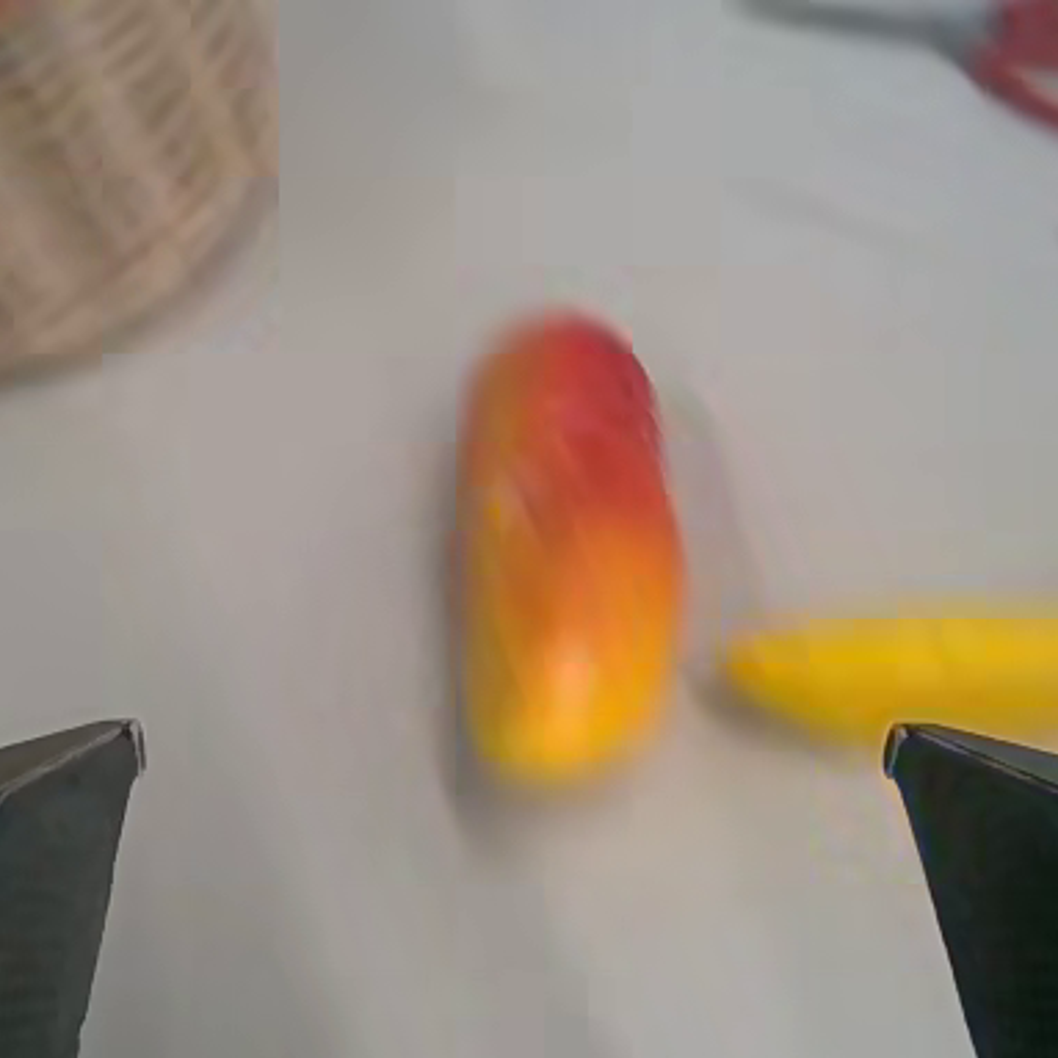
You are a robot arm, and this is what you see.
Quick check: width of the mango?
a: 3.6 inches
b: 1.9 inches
b: 1.9 inches
